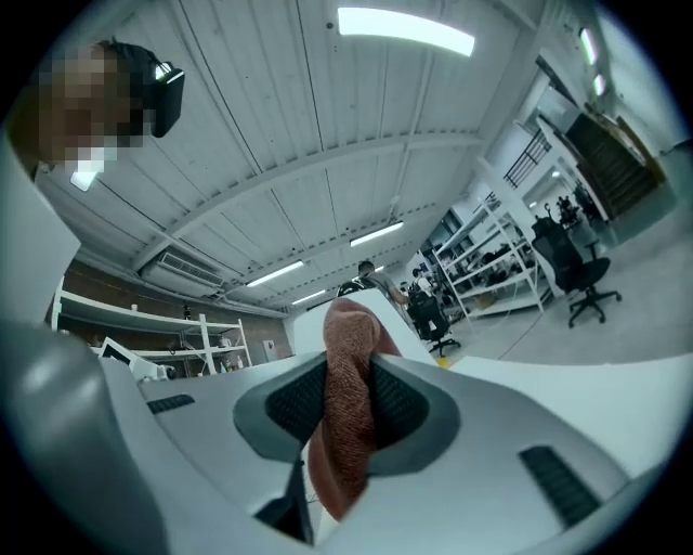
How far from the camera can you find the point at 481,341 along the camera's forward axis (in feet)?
6.698

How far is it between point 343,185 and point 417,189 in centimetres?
163.5

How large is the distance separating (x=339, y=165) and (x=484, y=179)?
255.8 centimetres

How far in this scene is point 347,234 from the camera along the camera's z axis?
139.93 inches

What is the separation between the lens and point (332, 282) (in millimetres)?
5243

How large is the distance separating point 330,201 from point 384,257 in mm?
3330

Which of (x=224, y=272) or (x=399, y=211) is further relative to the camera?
(x=399, y=211)

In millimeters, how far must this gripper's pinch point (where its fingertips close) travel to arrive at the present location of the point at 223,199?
2163

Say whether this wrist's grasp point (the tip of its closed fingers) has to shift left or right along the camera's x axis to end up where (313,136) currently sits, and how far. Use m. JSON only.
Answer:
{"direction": "left", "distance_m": 0.366}

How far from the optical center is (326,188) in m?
2.199

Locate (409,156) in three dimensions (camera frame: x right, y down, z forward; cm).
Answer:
(94.5, -178.2, 210.7)

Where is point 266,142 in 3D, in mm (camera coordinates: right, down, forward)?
(-828, -1330, 1302)

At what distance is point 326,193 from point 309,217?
0.532 m

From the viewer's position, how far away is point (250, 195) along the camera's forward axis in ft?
5.201

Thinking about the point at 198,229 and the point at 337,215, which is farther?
the point at 337,215

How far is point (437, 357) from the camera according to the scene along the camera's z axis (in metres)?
2.401

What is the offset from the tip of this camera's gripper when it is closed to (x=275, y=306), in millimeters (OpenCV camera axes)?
(-2264, 990, 4706)

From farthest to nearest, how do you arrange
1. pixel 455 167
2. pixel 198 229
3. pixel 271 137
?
pixel 455 167 > pixel 198 229 > pixel 271 137

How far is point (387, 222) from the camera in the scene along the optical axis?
3.622 m

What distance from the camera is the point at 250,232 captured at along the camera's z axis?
236.3 cm

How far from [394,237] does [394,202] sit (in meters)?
1.983

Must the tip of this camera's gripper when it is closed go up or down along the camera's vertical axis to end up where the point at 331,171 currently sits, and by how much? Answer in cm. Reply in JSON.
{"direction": "up", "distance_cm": 140.6}

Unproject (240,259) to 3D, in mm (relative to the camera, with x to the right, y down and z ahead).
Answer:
(-2079, -258, 2833)

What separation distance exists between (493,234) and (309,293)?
5.017 m

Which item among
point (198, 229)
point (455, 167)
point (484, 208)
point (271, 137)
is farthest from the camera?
point (455, 167)

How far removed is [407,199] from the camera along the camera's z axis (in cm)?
315.6
